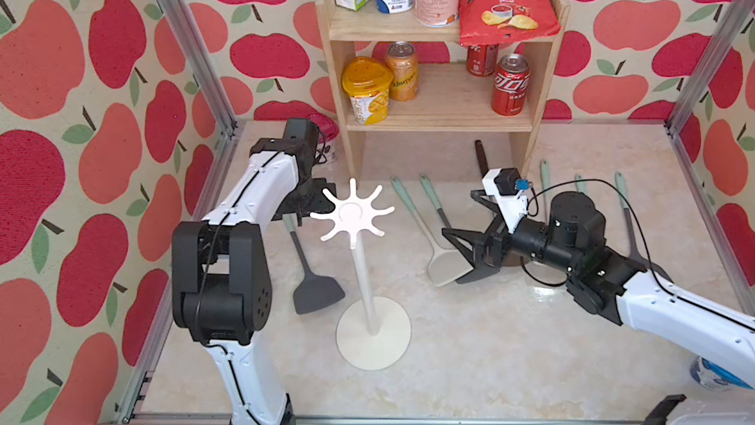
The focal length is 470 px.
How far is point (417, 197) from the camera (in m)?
1.087
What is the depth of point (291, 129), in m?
0.793
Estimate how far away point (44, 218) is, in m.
0.670
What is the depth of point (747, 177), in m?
0.992
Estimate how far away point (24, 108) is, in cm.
63.5
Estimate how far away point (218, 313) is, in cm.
51.5
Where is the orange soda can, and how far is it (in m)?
(401, 56), 0.903 m
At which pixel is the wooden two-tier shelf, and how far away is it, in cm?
(449, 98), 98.8 cm
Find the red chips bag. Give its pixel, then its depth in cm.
(495, 7), 76.0 cm
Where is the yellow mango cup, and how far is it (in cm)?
(367, 80), 86.6 cm
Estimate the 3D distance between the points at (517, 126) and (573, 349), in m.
0.433
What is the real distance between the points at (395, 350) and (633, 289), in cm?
46.0
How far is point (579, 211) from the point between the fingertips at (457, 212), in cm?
21.4
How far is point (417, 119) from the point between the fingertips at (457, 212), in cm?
26.1
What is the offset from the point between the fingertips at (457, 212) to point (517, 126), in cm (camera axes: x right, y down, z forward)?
13.0, -15.4, 17.1
